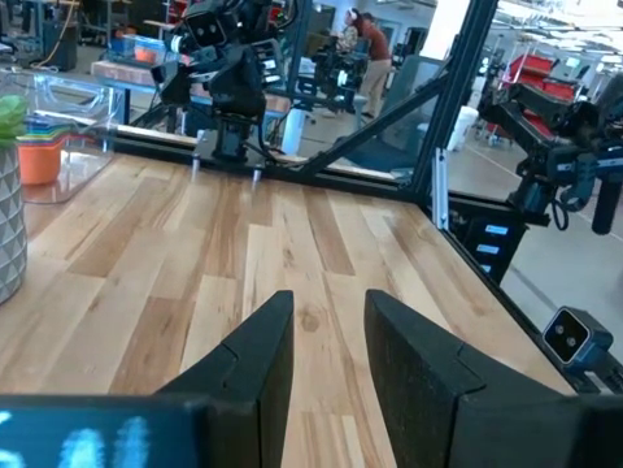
which farther pixel (82,308) vs pixel (403,212)	pixel (403,212)
depth of pixel (374,338)	10 cm
pixel (523,21) range from camera	384 cm
depth to pixel (593,46)	362 cm
